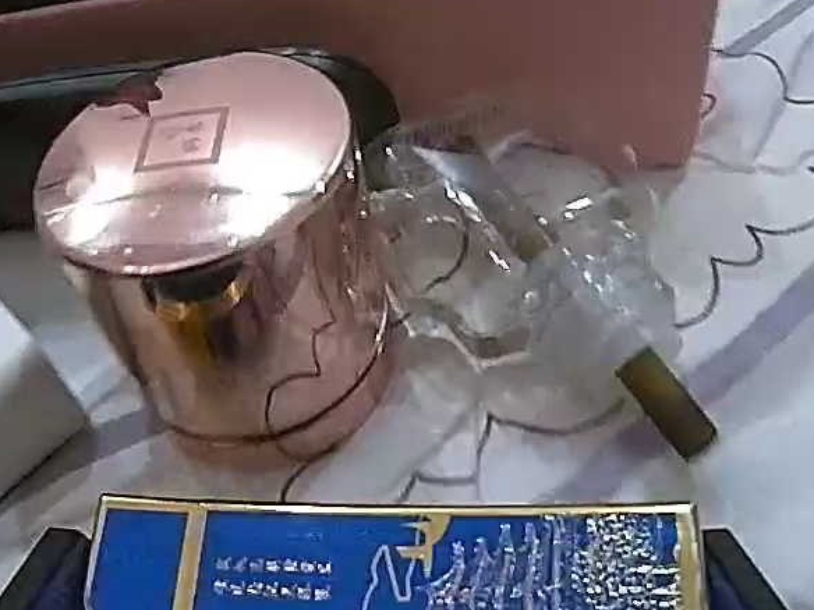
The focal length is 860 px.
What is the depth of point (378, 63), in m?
0.15
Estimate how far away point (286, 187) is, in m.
0.11
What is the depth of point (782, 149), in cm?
16.7
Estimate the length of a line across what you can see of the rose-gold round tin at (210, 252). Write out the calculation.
Physical size ≈ 5.9 cm
Edges: (173, 67), (250, 448)
Size in pixels = √((250 − 173)² + (448 − 67)²) = 389 px
